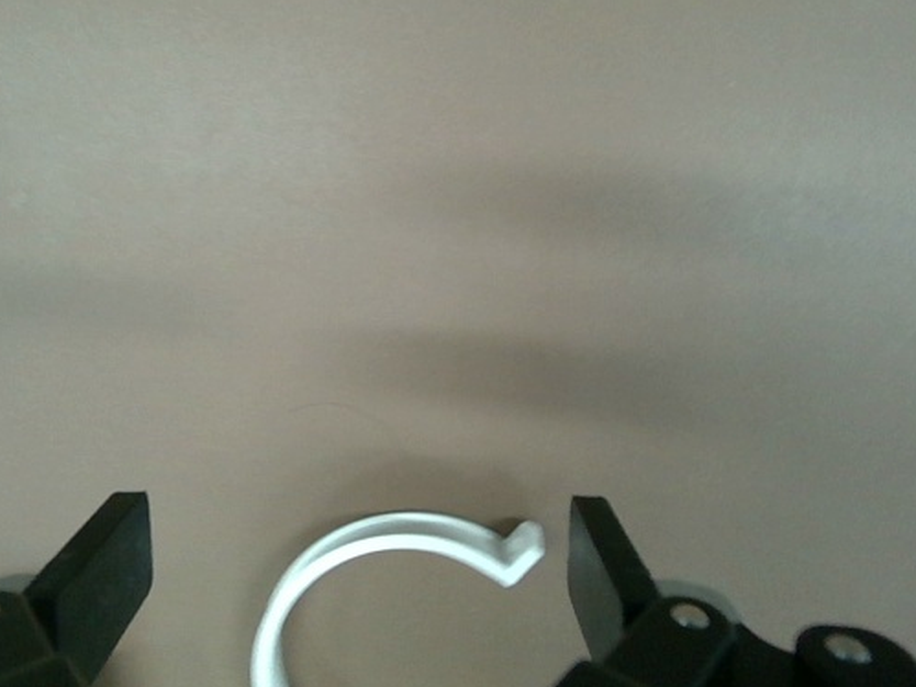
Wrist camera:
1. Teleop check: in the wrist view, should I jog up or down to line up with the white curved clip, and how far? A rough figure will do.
Just 104 mm down.
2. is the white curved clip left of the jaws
No
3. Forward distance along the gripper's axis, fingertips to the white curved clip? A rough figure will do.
188 mm forward.
